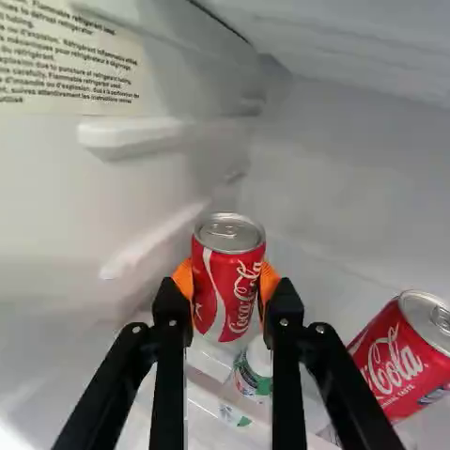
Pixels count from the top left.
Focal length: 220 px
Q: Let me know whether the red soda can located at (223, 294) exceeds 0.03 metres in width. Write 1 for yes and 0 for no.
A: 1
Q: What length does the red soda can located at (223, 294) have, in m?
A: 0.109 metres
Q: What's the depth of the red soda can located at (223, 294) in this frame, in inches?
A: 6.4 inches
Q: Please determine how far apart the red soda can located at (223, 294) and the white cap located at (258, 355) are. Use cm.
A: 11.6 centimetres
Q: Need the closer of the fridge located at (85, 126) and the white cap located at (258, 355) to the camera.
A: the fridge
